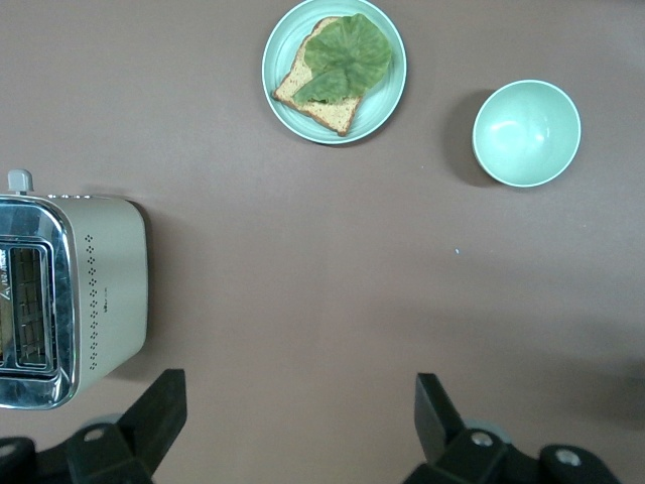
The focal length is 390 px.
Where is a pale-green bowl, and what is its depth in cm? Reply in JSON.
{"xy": [527, 128], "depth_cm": 53.3}
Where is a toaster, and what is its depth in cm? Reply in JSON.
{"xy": [73, 249], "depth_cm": 43.4}
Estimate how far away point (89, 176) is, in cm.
59.6
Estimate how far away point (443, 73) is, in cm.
54.7
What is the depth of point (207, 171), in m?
0.583
